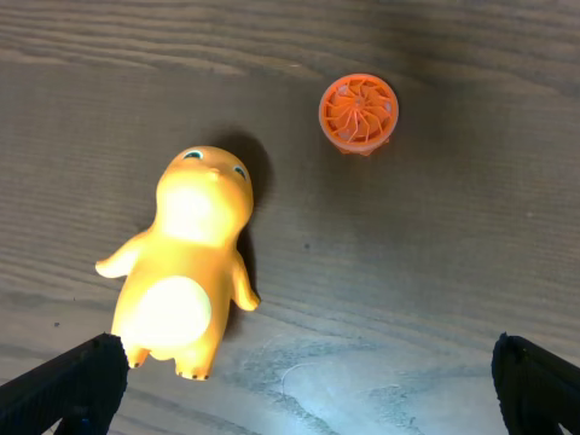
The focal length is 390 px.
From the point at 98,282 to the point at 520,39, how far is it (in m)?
0.351

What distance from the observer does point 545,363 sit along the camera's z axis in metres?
0.072

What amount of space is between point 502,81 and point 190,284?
0.796 feet

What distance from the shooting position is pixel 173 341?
0.723 ft

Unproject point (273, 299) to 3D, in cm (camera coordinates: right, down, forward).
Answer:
(-1.1, 5.7, 27.5)

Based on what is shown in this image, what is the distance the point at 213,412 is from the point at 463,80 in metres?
0.289

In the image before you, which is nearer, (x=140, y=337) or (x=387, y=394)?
(x=140, y=337)

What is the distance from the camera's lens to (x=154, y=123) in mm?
307

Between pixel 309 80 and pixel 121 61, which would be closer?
pixel 309 80

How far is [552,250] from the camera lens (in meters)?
0.244

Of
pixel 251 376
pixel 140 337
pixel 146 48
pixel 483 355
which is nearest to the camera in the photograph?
pixel 140 337

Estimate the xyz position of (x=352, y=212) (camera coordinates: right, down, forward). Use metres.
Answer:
(0.043, -0.004, 0.271)

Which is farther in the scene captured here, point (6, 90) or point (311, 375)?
point (6, 90)

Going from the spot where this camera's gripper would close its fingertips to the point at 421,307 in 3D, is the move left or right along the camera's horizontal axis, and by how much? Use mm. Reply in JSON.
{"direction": "right", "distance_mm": 84}

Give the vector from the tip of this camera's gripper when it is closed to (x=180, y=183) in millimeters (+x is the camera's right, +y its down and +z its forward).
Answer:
(-65, -54, 131)

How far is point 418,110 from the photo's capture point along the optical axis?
27.0cm

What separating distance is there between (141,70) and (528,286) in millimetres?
322

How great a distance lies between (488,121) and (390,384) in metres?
0.188

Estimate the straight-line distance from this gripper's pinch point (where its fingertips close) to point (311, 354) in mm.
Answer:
181

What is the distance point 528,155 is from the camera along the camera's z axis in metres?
0.253

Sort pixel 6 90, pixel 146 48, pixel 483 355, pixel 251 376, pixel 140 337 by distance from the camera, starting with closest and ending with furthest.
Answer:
1. pixel 140 337
2. pixel 483 355
3. pixel 251 376
4. pixel 146 48
5. pixel 6 90

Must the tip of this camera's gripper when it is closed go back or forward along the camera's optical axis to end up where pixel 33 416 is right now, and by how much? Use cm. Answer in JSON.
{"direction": "back", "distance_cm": 2.5}

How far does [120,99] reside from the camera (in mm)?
315

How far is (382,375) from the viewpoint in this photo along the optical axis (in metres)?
0.256

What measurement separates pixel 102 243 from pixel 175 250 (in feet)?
0.347

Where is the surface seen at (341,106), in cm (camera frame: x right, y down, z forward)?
(3.4, -7.2, 25.6)

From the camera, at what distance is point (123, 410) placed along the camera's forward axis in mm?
287
